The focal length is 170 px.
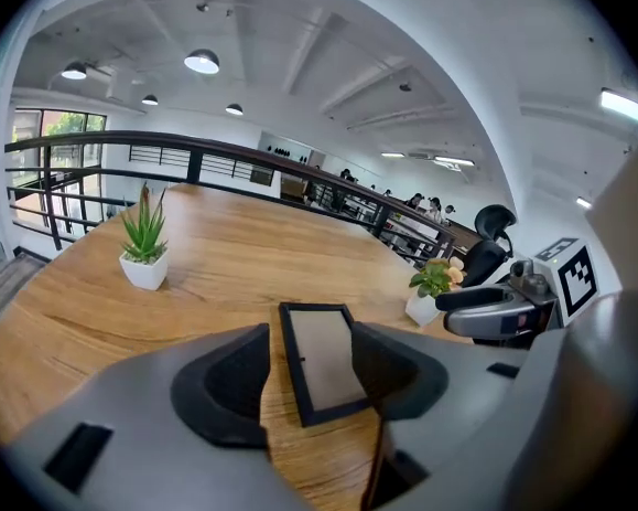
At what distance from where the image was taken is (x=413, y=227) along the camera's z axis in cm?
256.4

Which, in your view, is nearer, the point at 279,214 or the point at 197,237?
the point at 197,237

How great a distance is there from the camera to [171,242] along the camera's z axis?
24.7 centimetres

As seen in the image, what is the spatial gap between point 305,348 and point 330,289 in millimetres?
147

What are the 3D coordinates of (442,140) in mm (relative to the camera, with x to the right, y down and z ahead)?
(3369, -3003, 3318)

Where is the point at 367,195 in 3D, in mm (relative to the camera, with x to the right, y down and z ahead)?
(321, -387, 1030)

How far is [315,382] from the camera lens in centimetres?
15.0

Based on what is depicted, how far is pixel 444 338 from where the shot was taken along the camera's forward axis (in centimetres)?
29.6

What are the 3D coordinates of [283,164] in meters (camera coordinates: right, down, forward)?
(-0.180, -0.468, 0.776)

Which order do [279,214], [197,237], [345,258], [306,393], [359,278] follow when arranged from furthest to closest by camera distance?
[279,214]
[345,258]
[359,278]
[197,237]
[306,393]

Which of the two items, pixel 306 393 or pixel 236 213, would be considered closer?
pixel 306 393

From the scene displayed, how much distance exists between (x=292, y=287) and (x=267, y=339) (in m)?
0.19

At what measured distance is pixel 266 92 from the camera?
3.31 m

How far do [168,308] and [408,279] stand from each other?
0.59 meters

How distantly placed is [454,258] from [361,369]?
346 mm

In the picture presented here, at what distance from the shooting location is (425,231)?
2499 mm

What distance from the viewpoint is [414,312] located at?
0.32 meters

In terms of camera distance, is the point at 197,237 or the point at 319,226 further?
the point at 319,226

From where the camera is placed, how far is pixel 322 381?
0.502 ft

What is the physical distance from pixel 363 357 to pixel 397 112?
200.94 inches

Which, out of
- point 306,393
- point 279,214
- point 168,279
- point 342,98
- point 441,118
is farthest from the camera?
point 342,98

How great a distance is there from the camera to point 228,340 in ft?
0.23

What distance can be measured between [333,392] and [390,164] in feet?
22.96
